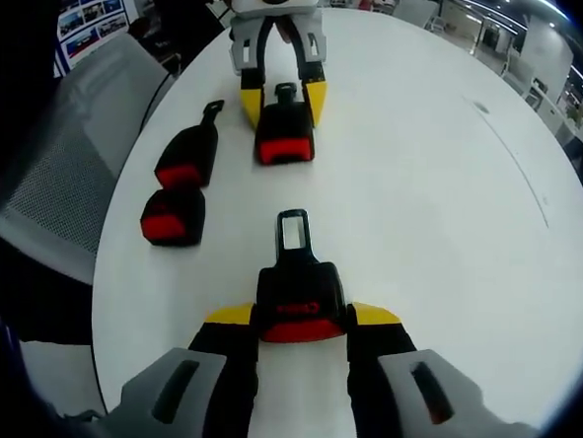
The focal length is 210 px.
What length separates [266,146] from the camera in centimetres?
16.4

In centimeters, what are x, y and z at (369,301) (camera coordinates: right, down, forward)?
(5.3, 5.6, 12.8)

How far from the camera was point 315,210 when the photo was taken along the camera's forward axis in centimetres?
16.4

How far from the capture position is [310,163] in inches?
7.39

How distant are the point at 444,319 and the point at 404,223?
0.086 m

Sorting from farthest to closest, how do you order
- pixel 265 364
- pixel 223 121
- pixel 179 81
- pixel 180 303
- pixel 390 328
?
1. pixel 179 81
2. pixel 223 121
3. pixel 180 303
4. pixel 265 364
5. pixel 390 328

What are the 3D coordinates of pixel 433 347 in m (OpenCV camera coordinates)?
(0.103, 0.095, 0.104)

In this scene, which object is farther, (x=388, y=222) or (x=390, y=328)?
(x=388, y=222)

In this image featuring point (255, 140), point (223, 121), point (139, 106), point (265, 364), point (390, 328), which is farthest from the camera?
point (139, 106)

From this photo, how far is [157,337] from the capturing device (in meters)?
0.120

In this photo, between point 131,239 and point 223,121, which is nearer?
point 131,239

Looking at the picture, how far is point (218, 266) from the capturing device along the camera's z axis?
0.147m

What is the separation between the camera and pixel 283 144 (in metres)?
0.164

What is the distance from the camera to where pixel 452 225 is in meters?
0.147

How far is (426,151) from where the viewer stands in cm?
19.0

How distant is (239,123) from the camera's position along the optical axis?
0.742 feet

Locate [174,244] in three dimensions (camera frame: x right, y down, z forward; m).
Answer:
(-0.094, 0.020, 0.148)

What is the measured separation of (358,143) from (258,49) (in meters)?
0.141

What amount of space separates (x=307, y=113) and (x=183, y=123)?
18.2 cm

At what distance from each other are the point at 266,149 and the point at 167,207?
9.3cm

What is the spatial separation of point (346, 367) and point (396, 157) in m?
0.191

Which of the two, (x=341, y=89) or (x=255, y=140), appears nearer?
(x=255, y=140)
